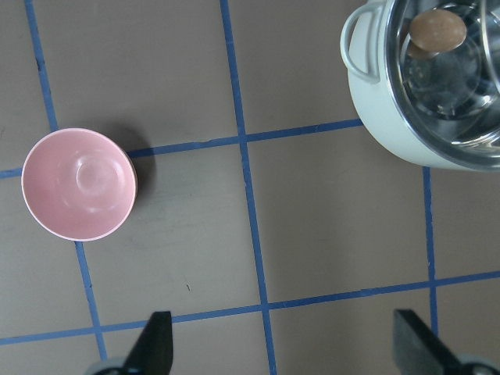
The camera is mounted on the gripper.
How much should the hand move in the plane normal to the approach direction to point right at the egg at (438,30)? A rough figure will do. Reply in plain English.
That's 19 centimeters to the right and 20 centimeters up.
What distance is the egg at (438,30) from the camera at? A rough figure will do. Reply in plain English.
Depth: 39 centimeters.
